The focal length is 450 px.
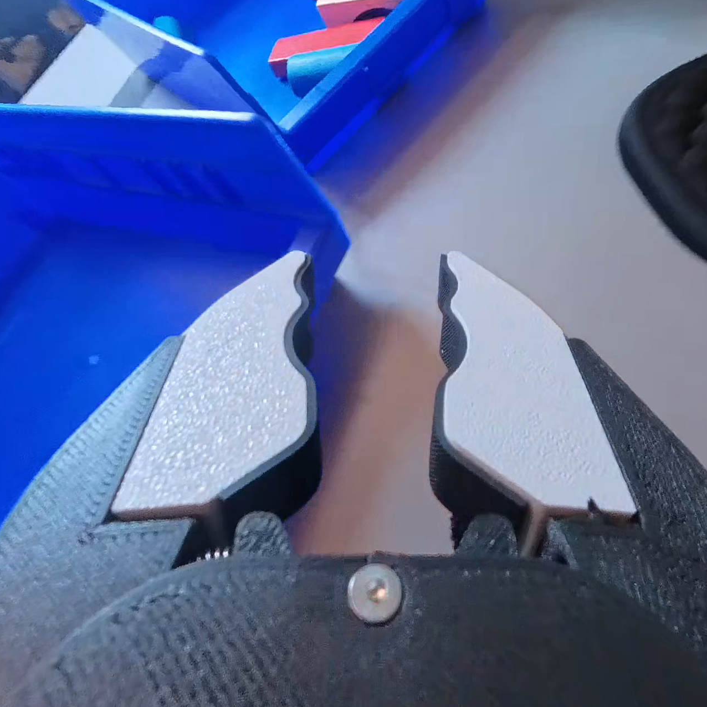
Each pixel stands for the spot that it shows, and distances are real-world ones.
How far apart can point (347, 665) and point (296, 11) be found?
457 millimetres

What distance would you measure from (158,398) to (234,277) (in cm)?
20.4

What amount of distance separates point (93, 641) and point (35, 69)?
2474 mm

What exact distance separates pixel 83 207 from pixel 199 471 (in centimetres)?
32.3

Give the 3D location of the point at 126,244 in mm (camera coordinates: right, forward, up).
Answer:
(-161, 321, 81)

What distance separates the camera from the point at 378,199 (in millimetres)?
259

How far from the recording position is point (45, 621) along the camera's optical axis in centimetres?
5.8

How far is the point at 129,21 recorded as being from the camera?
240 mm

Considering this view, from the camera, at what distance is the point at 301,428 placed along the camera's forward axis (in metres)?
0.077

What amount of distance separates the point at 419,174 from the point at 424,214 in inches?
1.19

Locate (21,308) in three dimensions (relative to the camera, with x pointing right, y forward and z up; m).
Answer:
(-0.236, 0.333, 0.036)

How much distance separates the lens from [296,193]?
0.191 m

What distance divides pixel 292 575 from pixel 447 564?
18mm

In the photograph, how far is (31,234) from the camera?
1.141 feet

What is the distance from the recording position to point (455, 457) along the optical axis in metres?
0.072

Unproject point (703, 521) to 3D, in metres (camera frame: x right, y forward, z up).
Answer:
(0.048, 0.062, -0.022)

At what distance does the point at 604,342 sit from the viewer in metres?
0.190

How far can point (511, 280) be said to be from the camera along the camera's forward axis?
21.3 centimetres
